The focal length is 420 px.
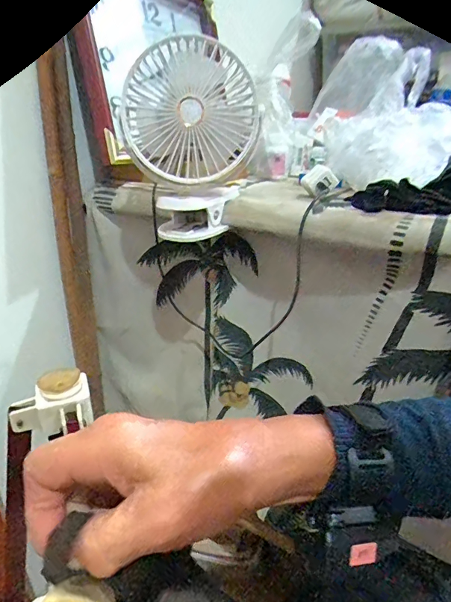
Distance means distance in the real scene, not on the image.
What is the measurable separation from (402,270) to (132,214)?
1.223 feet

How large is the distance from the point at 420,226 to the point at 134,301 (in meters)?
0.435

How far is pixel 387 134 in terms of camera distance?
500 mm

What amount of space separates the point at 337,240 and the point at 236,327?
20.8 centimetres

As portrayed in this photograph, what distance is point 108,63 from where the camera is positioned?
1.895 feet

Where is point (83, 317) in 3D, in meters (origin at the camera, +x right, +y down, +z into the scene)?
(-0.236, 0.028, 0.695)

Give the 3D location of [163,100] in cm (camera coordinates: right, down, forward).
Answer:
(-7.1, -22.8, 47.5)

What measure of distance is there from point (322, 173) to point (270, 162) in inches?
9.34

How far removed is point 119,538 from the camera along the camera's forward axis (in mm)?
206

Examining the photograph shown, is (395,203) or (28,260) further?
(28,260)

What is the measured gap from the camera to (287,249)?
1.572ft

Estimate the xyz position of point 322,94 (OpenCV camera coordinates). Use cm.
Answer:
(20.1, -42.7, 86.4)

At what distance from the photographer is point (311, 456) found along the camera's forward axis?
251mm

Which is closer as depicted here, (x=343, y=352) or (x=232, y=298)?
(x=343, y=352)

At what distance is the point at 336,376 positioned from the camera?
516 mm

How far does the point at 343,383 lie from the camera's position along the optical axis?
508 millimetres

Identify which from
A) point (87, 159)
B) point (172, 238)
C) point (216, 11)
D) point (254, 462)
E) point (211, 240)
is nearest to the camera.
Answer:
point (254, 462)

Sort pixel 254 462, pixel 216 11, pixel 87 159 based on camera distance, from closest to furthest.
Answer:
1. pixel 254 462
2. pixel 87 159
3. pixel 216 11

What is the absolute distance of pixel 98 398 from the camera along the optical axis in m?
0.768

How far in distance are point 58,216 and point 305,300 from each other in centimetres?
37.7

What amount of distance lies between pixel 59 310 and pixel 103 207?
0.577ft

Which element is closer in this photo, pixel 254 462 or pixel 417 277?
pixel 254 462

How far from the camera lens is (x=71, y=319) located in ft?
2.210
